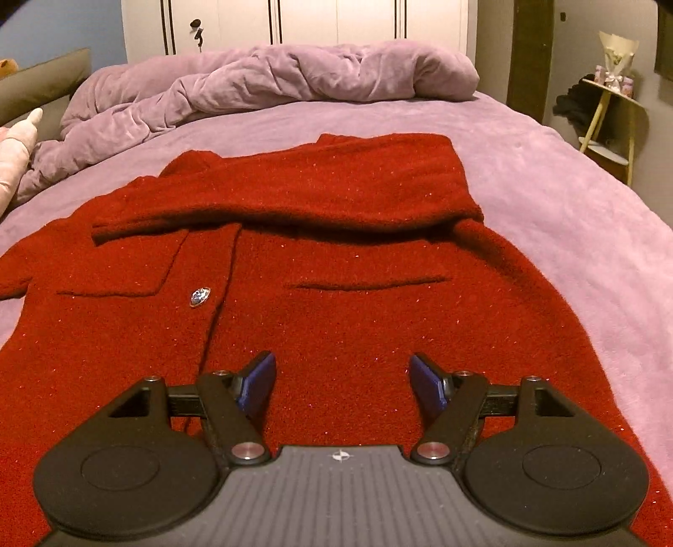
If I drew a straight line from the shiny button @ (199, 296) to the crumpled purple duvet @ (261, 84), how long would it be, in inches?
30.9 in
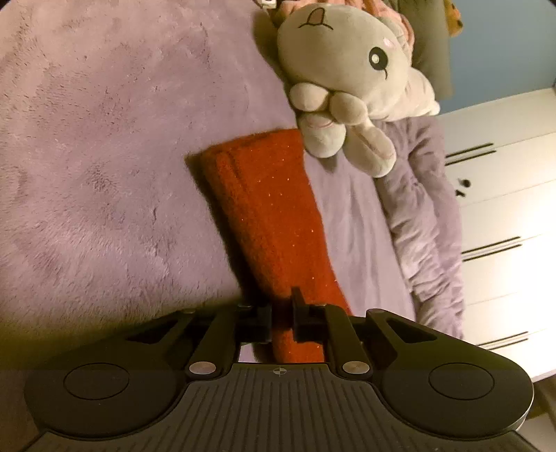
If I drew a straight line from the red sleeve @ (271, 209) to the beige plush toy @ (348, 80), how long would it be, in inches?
6.0 in
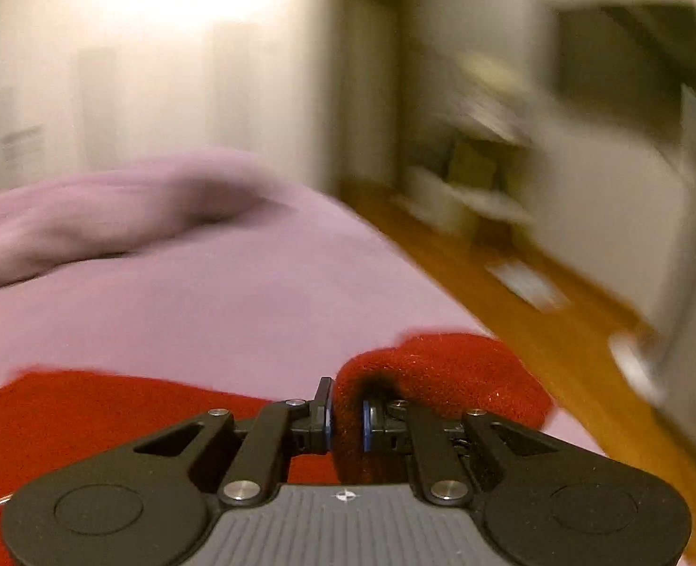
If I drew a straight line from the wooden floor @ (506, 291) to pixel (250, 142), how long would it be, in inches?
62.5 in
